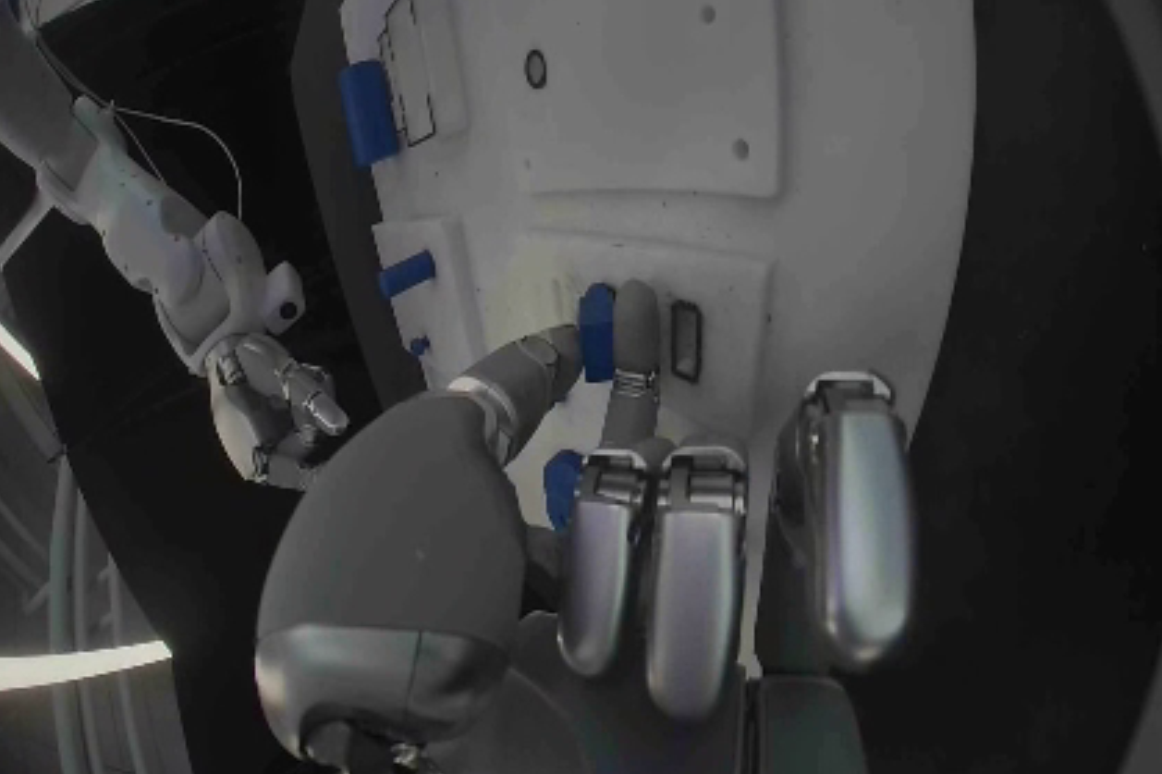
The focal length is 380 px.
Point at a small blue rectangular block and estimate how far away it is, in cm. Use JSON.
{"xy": [367, 106], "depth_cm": 21.5}
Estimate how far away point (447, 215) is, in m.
0.231
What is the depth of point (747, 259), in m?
0.099
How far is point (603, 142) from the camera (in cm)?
11.7
